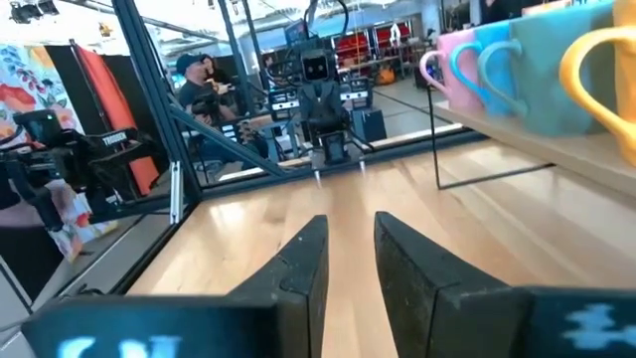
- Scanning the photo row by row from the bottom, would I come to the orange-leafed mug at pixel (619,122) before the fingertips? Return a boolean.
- false
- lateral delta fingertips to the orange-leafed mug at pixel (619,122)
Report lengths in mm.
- right by 166 millimetres
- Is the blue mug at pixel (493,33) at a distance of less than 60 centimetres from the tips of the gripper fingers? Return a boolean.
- true
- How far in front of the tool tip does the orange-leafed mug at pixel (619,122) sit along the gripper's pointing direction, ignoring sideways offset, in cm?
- 9.3 centimetres
